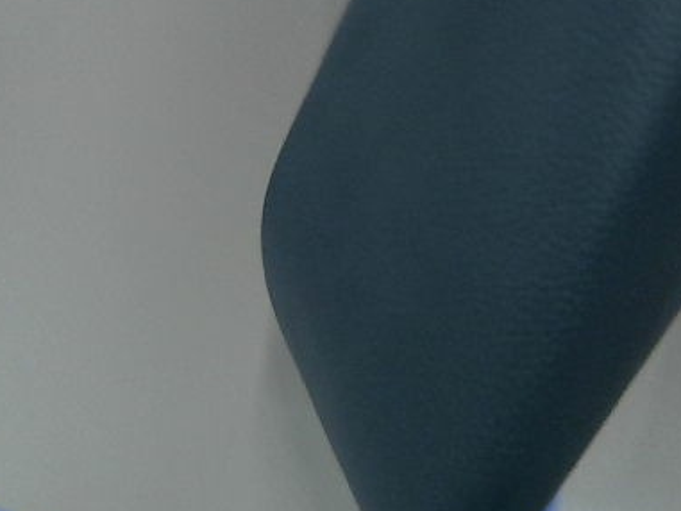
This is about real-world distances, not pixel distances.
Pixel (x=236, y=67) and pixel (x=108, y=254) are 3.4 in apart.
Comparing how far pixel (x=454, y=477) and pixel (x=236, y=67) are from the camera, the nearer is pixel (x=454, y=477).
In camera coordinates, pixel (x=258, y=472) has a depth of 12.3 in.
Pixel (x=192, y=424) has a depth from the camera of 12.5 in.
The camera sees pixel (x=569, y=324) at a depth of 6.5 in.
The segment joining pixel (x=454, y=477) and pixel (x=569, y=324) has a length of 1.5 in.
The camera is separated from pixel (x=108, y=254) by 12.5 in.
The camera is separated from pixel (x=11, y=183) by 12.7 in.
